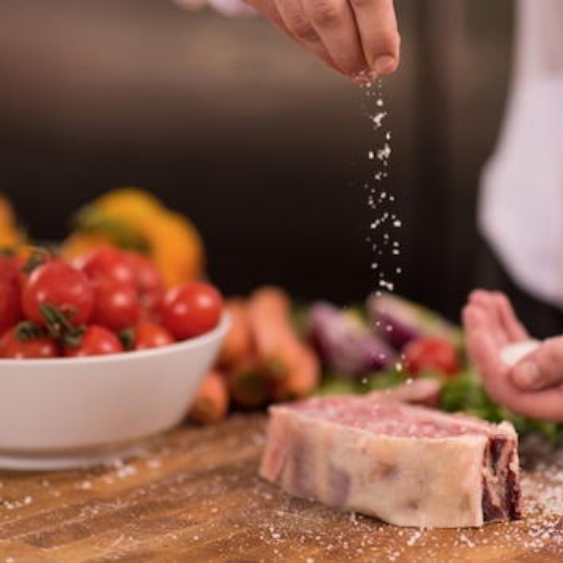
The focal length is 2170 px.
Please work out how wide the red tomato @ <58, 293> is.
0.04 m
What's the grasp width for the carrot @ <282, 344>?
0.03 m
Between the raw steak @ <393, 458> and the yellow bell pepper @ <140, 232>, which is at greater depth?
The yellow bell pepper
